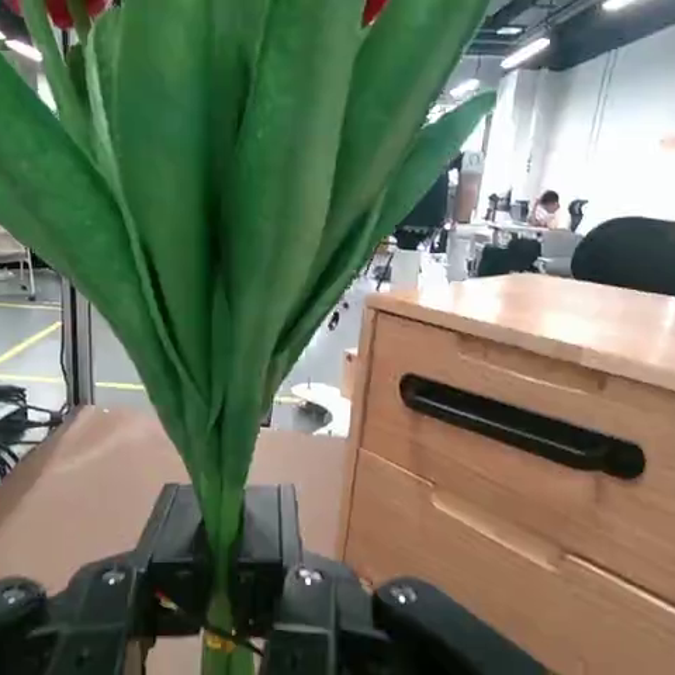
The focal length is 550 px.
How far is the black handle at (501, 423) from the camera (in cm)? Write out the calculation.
Actual size ≈ 19.6 cm
Opposite edges: (400, 391), (643, 468)
Apparent size = √((643 - 400)² + (468 - 391)²) = 255 px
Distance from the camera = focal length × actual size / apparent size = 550 × 19.6 / 255 = 42.3 cm
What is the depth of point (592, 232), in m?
1.291
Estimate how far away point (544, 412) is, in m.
0.423
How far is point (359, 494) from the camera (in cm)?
58.8
